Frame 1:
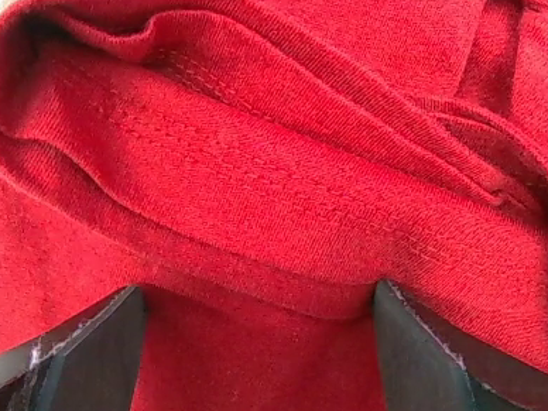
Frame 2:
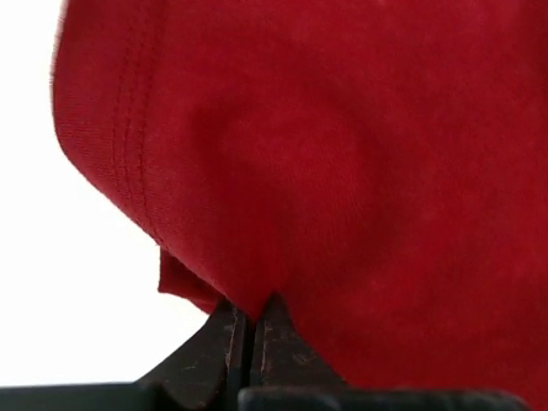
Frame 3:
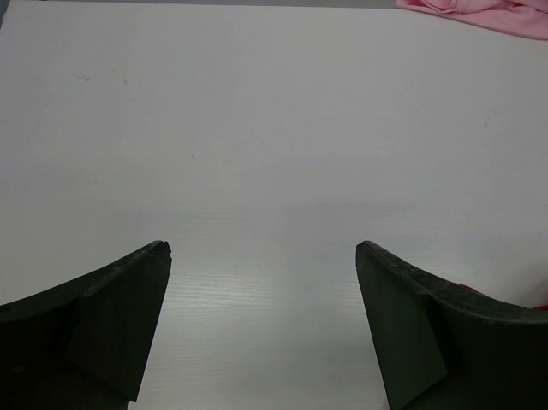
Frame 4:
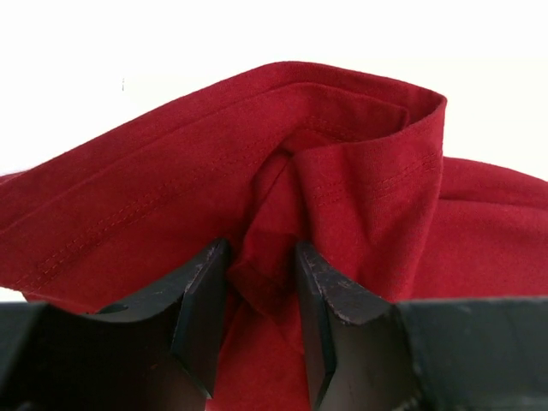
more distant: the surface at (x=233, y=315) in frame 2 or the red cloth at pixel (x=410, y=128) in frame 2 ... The red cloth at pixel (x=410, y=128) in frame 2.
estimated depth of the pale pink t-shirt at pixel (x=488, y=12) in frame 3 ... 47 cm.
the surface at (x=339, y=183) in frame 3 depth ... 39 cm.
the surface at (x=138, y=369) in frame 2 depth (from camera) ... 16 cm.
